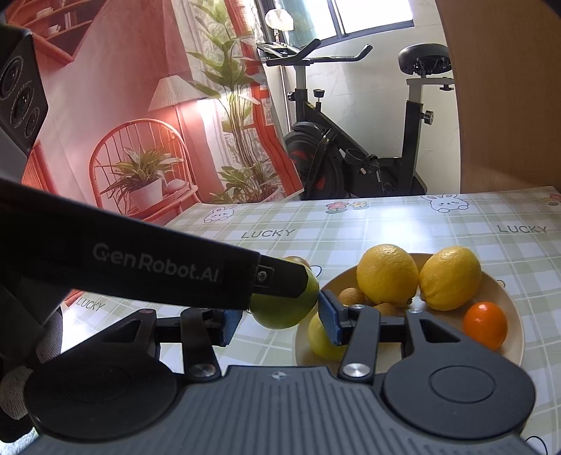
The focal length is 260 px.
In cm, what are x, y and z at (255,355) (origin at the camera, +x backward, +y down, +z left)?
(-22.2, 11.4, 2.1)

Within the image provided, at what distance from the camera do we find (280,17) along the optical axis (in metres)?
1.274

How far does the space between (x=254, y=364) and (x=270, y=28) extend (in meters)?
1.880

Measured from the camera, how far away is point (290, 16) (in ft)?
4.186

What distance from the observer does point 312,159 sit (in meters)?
1.270

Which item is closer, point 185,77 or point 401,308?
point 401,308

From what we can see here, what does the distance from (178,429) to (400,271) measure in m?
0.204

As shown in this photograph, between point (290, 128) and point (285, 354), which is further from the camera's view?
point (290, 128)

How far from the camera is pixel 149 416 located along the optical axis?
39 mm

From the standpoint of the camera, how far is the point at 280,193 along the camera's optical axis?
1261mm

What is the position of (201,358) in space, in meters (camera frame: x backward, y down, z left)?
(-0.062, 0.034, 0.021)

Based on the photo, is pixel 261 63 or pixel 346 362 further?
pixel 261 63

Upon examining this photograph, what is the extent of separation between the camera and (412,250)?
296mm

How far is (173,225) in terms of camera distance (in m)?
0.587

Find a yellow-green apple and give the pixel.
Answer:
[321,341]

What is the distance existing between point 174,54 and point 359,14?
40.45 inches

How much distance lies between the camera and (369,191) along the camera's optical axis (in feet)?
3.768

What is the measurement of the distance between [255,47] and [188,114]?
480mm
